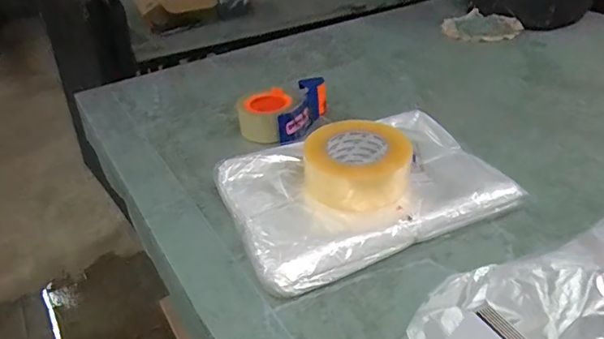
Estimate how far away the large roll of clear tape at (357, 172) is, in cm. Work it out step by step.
Edges: (303, 163), (411, 163)
True span ≈ 13.9 cm
Apparent span = 411 − 303 = 108 px
Focal length ≈ 460 px
Distance from the camera = focal length × true span ÷ apparent span = 460 × 13.9 ÷ 108 = 59.2 cm
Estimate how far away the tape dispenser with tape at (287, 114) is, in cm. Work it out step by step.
Edges: (239, 126), (326, 102)
True span ≈ 15.4 cm
Apparent span = √((326 − 239)² + (126 − 102)²) = 90 px
Distance from the camera = focal length × true span ÷ apparent span = 460 × 15.4 ÷ 90 = 78.7 cm
